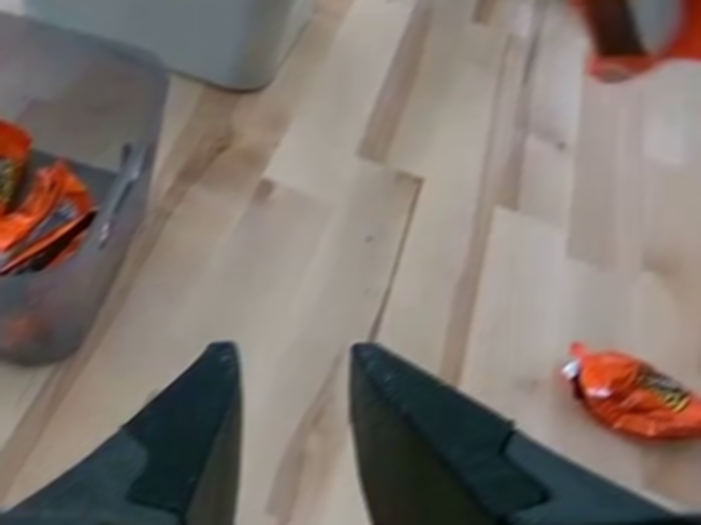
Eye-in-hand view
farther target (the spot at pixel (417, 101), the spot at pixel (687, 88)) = spot at pixel (687, 88)
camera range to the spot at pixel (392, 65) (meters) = 0.476
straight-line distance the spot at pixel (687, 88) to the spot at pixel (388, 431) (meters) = 0.530
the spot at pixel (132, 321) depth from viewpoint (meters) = 0.309
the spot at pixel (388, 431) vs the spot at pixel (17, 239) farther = spot at pixel (17, 239)
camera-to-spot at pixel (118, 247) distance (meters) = 0.298
